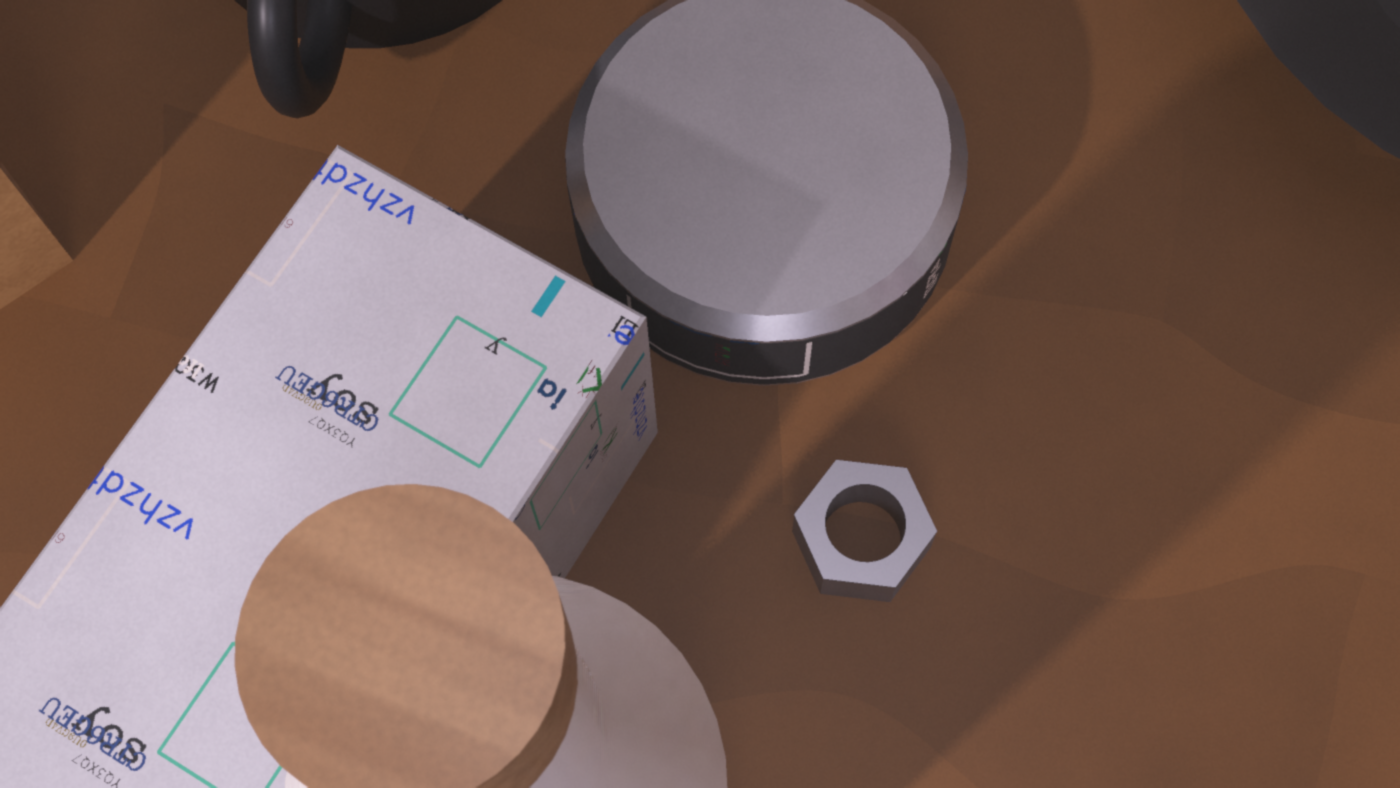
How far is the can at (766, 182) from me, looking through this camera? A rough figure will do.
409 millimetres.
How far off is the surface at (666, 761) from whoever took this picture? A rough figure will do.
246 millimetres.
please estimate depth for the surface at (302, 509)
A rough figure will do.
350 millimetres.
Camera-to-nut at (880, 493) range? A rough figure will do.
413 millimetres.
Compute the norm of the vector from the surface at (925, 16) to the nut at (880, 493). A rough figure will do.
120 millimetres.
